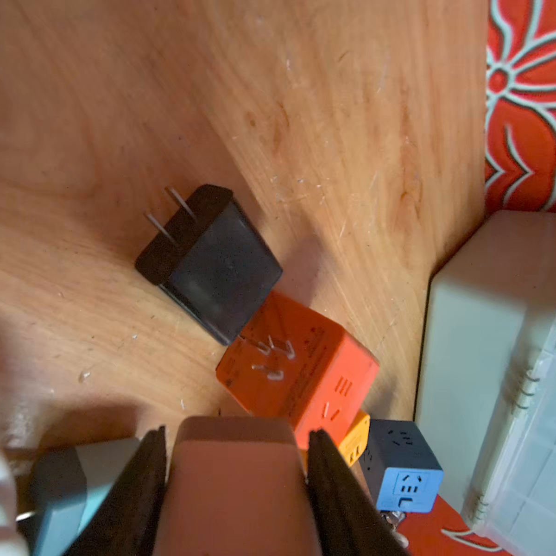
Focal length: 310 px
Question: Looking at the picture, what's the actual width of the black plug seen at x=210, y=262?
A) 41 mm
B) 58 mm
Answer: B

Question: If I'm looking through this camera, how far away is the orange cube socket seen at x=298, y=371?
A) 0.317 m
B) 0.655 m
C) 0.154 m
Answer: C

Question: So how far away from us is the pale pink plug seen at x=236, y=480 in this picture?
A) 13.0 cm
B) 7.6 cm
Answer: B

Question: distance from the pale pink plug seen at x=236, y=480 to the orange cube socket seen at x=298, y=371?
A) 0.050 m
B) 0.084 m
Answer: B

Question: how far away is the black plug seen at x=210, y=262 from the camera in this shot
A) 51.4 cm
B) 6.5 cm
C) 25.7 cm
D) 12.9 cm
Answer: D

